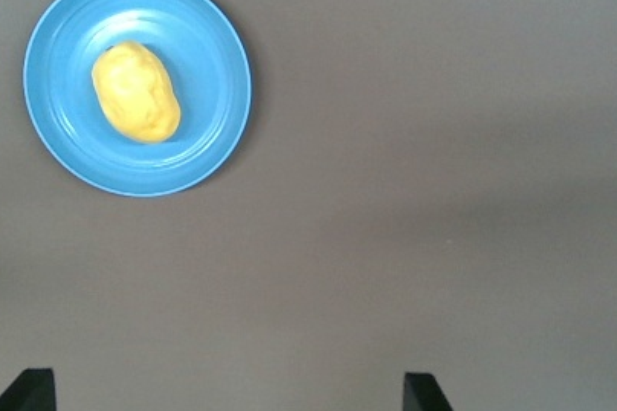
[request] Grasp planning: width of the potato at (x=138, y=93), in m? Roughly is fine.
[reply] Roughly 0.06 m.
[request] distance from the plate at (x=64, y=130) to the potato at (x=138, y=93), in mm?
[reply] That's roughly 94 mm.
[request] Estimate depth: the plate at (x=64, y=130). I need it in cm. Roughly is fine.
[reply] That's 54 cm.
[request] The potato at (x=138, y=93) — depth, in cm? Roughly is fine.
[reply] 50 cm from the camera.
